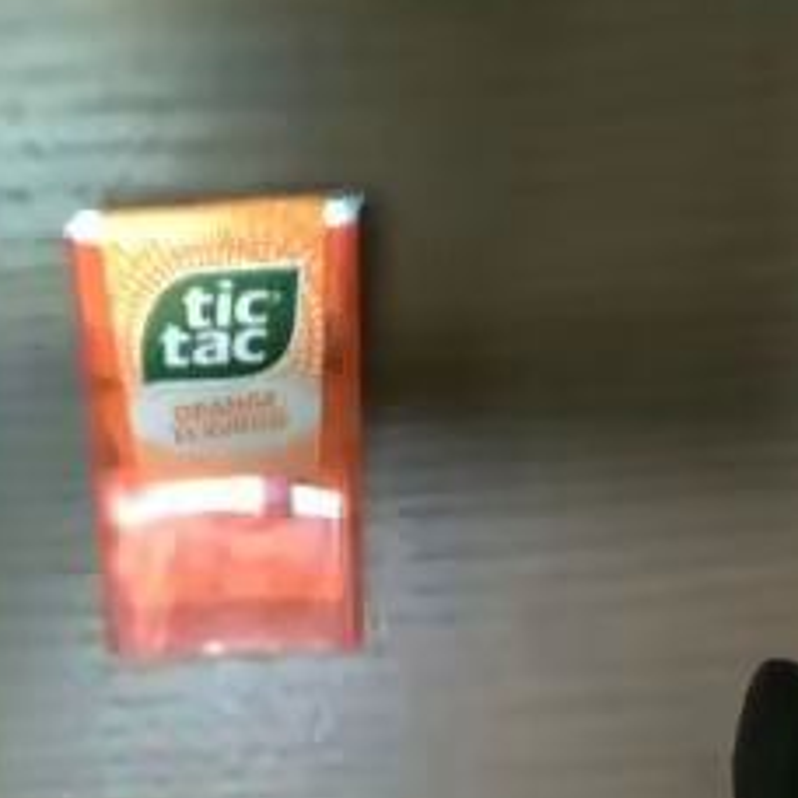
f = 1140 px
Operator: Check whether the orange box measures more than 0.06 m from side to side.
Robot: no
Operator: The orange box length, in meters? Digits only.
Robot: 0.067
